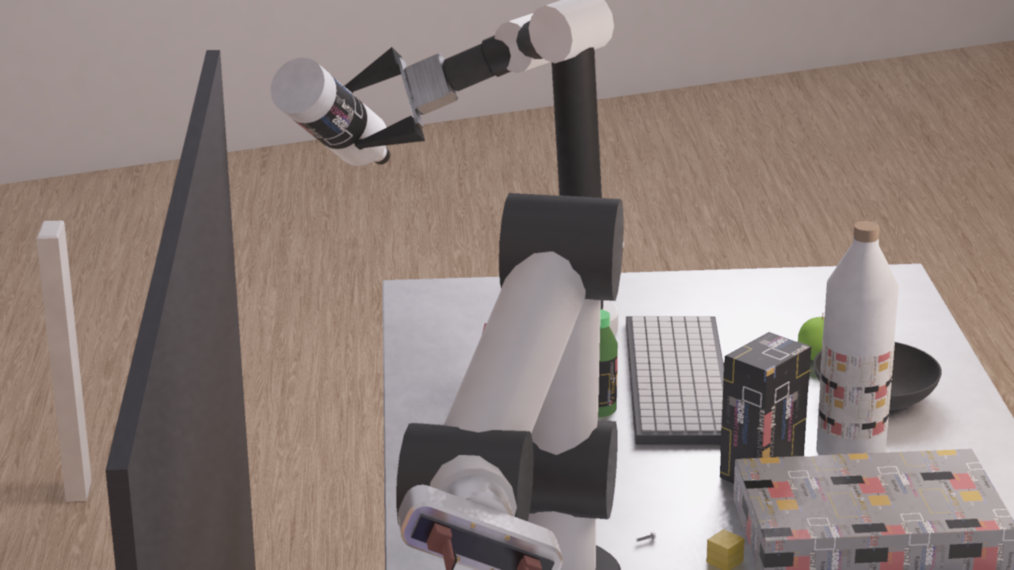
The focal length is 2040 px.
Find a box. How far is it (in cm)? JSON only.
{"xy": [764, 401], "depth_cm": 244.3}
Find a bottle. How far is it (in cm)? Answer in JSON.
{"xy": [857, 349], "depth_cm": 248.9}
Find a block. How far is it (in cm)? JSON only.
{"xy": [725, 550], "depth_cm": 233.2}
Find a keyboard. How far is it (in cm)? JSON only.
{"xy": [675, 379], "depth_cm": 274.1}
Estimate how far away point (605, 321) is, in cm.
263.8
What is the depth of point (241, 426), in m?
3.092
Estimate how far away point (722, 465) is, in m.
2.525
